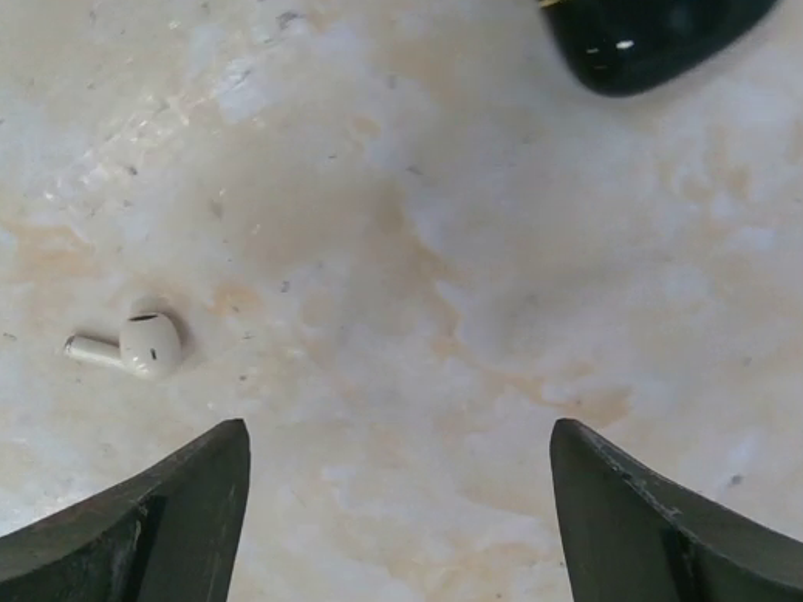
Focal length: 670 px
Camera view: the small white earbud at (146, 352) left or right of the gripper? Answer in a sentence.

Aligning the TCP with the small white earbud at (146, 352) requires a shift to the left.

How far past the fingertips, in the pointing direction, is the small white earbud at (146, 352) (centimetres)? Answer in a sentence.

The remaining forward travel before the fingers are even with the small white earbud at (146, 352) is 3.6 cm.

